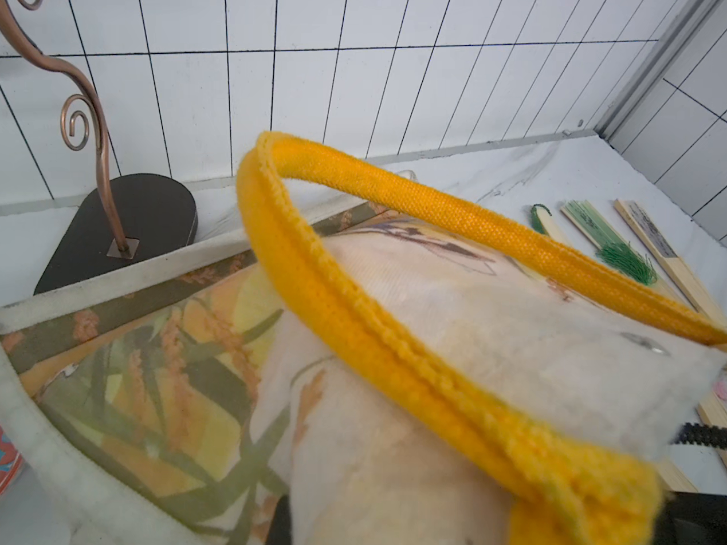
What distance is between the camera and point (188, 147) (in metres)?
0.44

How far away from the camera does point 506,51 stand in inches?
22.70

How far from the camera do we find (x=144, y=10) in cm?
33.6

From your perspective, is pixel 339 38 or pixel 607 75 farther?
pixel 607 75

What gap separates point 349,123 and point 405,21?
0.12 meters

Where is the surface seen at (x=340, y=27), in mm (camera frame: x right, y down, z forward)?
(-29, -249, 437)

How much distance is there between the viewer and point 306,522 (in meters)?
0.07

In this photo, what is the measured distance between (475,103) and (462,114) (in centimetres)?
2.3

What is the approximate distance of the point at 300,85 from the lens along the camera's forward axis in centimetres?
46.0

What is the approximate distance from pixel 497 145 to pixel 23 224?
2.231ft

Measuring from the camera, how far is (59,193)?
15.72 inches

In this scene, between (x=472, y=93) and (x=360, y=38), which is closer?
(x=360, y=38)

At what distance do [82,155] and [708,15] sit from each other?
2.971ft

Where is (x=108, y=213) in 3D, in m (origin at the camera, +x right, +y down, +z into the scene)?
(-0.224, -0.048, 0.312)

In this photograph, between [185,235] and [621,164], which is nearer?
[185,235]

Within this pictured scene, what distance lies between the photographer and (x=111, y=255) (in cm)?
34.1

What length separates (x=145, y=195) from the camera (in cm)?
39.6

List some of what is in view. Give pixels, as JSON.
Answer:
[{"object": "cream tote bag", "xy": [454, 307]}]
